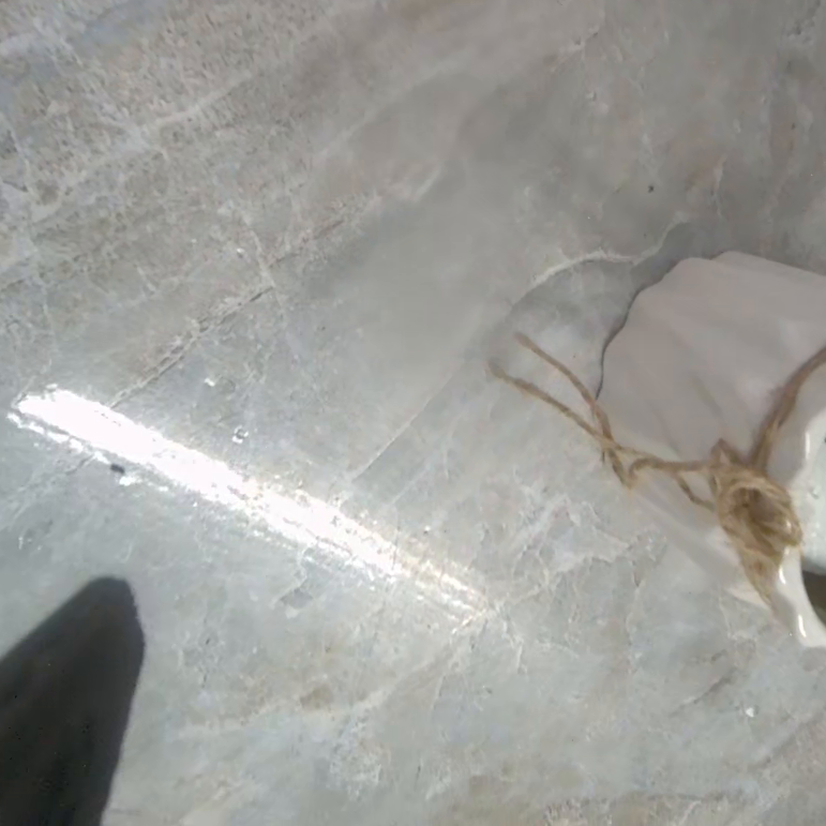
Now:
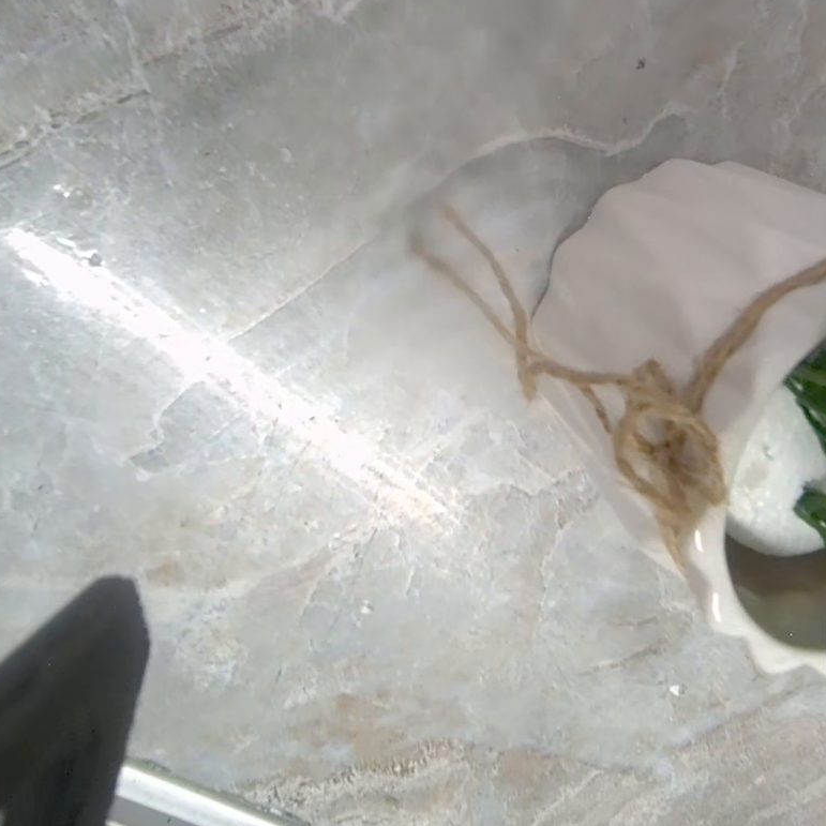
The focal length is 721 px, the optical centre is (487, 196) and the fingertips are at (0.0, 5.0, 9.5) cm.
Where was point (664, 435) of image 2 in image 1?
[743, 498]
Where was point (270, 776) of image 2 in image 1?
out of view
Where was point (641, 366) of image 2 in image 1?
[714, 447]
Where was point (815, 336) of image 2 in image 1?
out of view
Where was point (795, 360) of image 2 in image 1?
out of view
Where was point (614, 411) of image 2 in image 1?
[699, 488]
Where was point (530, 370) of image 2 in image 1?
[631, 466]
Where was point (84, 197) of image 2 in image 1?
[228, 384]
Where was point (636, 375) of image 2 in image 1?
[713, 455]
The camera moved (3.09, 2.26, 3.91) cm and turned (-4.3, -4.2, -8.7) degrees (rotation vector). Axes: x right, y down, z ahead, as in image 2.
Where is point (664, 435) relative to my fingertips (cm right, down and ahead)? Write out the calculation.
In image 1: (743, 498)
Lens distortion: small
Without the rotation = (743, 498) rotated by (4.3, 4.2, 8.7) degrees = (750, 482)
Shift in x = 750 - 664 = 86 px
Pixels from centre = 750 - 487 = 263 px
Depth = (focal length × move right - pixels from centre × move ahead) / shift = (721 × 3.09 - 263 × 3.91) / 86 = (2227.89 - 1028.33) / 86 = 1199.56 / 86 = 13.9 cm
Right of the camera ≈ 3.4 cm
Down from the camera ≈ 4.4 cm
Offset = (right, down, depth) - fingertips = (3.4, 4.4, 13.9) - (0.0, 5.0, 9.5) = (3.4, -0.6, 4.4) cm
Would the fingertips close on that exact spot? no
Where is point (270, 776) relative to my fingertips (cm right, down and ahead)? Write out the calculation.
In image 1: out of view, so can't triangulate
Estimated depth ≈ 21.6 cm
Right of the camera ≈ -6.5 cm
Down from the camera ≈ 16.3 cm
Offset = (right, down, depth) - fingertips = (-6.5, 16.3, 21.6) - (0.0, 5.0, 9.5) = (-6.5, 11.3, 12.1) cm
Would the fingertips close on that exact spot? no
